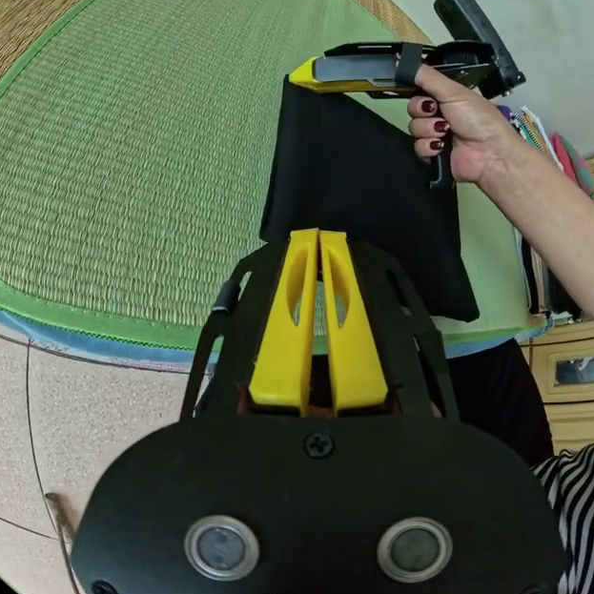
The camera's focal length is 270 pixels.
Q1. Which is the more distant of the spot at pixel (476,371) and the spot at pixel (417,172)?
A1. The spot at pixel (476,371)

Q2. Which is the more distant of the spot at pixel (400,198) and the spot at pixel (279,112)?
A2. The spot at pixel (400,198)

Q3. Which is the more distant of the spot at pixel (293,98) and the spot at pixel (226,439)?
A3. The spot at pixel (293,98)

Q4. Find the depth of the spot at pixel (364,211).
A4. Roughly 29 centimetres

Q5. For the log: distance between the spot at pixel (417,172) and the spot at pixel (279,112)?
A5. Roughly 24 centimetres

